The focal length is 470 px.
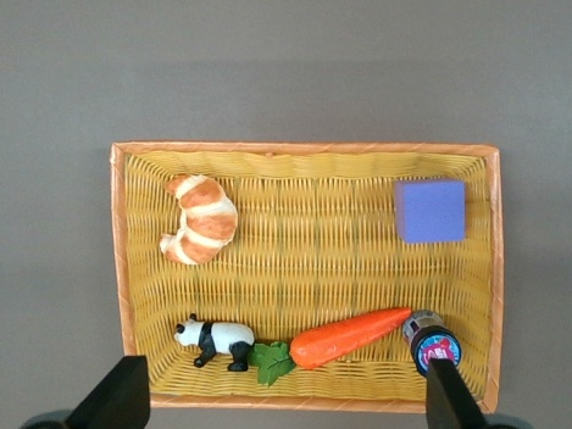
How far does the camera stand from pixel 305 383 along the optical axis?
1.719ft

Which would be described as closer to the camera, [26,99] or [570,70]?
[570,70]

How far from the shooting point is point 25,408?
0.603 m

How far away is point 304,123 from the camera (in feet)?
1.752

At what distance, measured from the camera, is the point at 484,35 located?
0.505 metres

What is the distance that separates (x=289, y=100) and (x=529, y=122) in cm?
27.2

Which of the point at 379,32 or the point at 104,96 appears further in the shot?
the point at 104,96

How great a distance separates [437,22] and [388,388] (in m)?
0.409

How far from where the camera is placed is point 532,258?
52.8cm

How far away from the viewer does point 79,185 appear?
56.5 cm

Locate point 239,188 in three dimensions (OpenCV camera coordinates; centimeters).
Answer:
(-5.2, -3.0, 54.3)

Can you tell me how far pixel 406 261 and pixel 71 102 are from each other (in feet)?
1.395

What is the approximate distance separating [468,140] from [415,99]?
0.252 ft

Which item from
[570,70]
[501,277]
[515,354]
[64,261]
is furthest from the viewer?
[64,261]

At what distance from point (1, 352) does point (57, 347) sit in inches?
2.77

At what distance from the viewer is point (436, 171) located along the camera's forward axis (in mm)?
499

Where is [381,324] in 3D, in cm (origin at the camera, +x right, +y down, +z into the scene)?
(10.6, 12.3, 52.2)

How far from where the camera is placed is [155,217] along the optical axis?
1.772 ft

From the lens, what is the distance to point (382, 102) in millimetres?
524

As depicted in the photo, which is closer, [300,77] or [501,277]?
[501,277]

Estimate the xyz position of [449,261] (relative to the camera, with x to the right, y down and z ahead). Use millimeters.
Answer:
(185, 53, 524)

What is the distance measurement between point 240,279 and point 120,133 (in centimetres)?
21.8

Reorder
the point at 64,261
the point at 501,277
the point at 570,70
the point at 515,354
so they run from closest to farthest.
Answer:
the point at 501,277 → the point at 570,70 → the point at 515,354 → the point at 64,261
